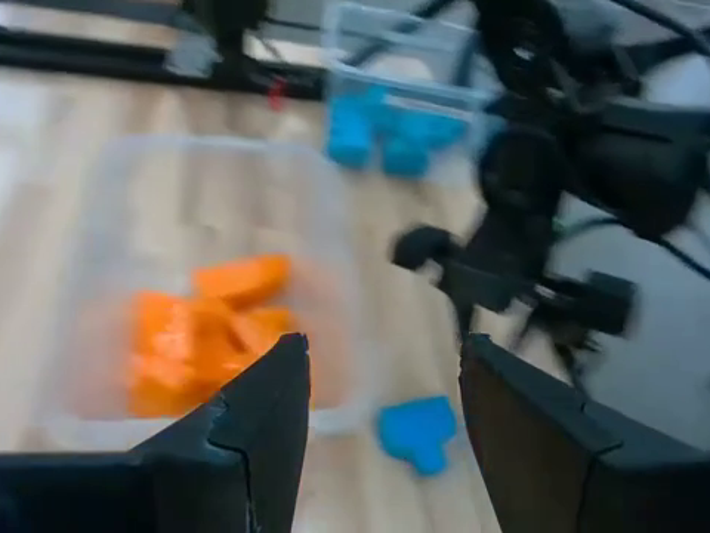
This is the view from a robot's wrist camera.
For the spot at (67, 286) and the spot at (289, 128), which is farther from the camera?

spot at (289, 128)

For the spot at (287, 323) and the spot at (201, 119), which is farther from the camera?

spot at (201, 119)

For this image, determine the depth of the spot at (53, 45). Use centimetres. Round it. Just the number.

68

What is the depth value of the spot at (237, 171), in centimetres? Round it. Just the number.

60

From the viewpoint of this shot, is the spot at (435, 203) under 50 centimetres away?

No.

If you measured straight from the spot at (67, 286) to the spot at (237, 171) with a ruler, what would you get, in centimetres? Round it. Just the number.

24

